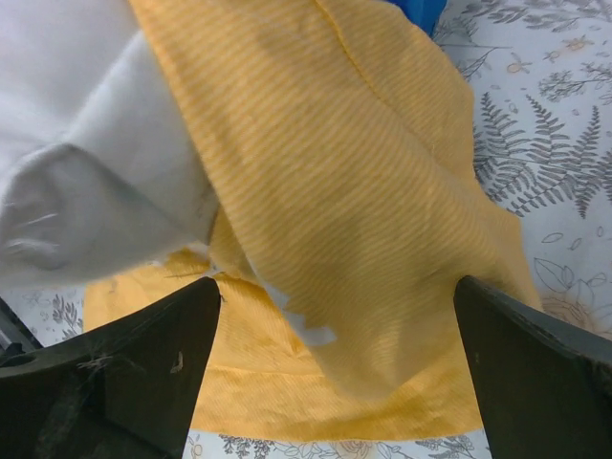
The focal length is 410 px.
Looking at the spot at (258, 372) and the spot at (47, 135), what sits nearer the lens is the spot at (47, 135).
Measured from the camera, the spot at (301, 195) is 11.4 centimeters away.
The camera sees the spot at (596, 36) at a depth of 27.0 centimeters.
Going straight from the spot at (189, 121) to the spot at (47, 135) covers 3.2 centimeters.
Along the camera's viewing axis, the spot at (189, 121) is 10.5 centimeters out.
The depth of the spot at (293, 428) exceeds that of the spot at (168, 99) by 16.2 centimeters.
